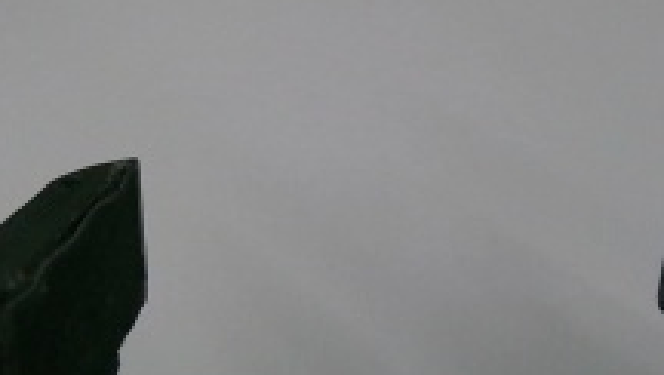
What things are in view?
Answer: A plain grey surface, a dark gripper finger and a small bit of another dark part.
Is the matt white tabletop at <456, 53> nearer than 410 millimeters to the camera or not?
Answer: yes
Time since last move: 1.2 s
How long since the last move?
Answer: 1.2 s
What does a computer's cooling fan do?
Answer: It moves air to carry heat away from the computer's parts.
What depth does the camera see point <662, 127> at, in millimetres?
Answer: approx. 234 millimeters
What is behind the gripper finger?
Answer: A plain, pale grey surface is behind the gripper finger.
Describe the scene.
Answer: The photo shows a plain, pale grey surface with nothing resting on it. A dark, angular gripper finger comes in at the lower left, and a sliver of another dark part shows at the right edge.
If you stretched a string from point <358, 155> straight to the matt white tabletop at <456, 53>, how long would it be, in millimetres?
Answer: approx. 69 millimeters
